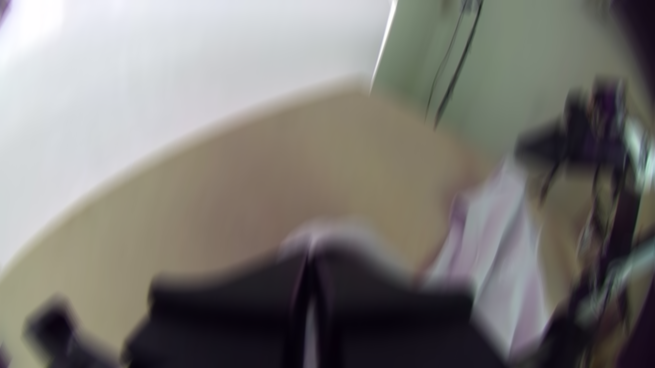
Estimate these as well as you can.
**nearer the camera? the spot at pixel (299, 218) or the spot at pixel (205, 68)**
the spot at pixel (299, 218)

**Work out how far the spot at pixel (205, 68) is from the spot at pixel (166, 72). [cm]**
5.9 centimeters

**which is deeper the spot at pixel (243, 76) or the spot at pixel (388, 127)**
the spot at pixel (388, 127)

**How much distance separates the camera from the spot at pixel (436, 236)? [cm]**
24.1 centimeters

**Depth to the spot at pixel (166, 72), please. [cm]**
21.8 centimeters

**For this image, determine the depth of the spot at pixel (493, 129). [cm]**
122.2 centimeters

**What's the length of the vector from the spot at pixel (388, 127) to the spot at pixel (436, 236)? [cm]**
22.8 centimeters

